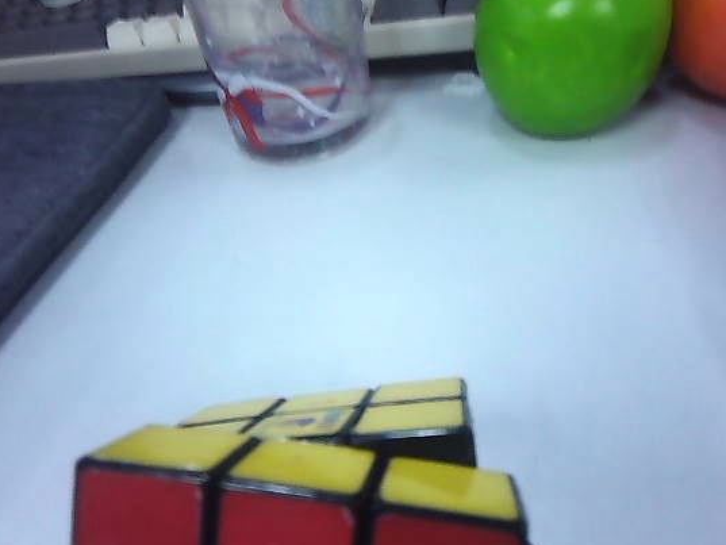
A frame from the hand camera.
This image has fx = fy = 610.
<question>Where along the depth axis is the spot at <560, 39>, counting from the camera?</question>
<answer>241 mm.</answer>
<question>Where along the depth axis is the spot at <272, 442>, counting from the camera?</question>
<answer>86 mm.</answer>
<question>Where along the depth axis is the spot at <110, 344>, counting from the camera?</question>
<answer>219 mm.</answer>
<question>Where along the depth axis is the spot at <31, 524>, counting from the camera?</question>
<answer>168 mm.</answer>
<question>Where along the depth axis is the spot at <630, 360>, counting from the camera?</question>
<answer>181 mm.</answer>
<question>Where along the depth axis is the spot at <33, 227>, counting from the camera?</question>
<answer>253 mm.</answer>
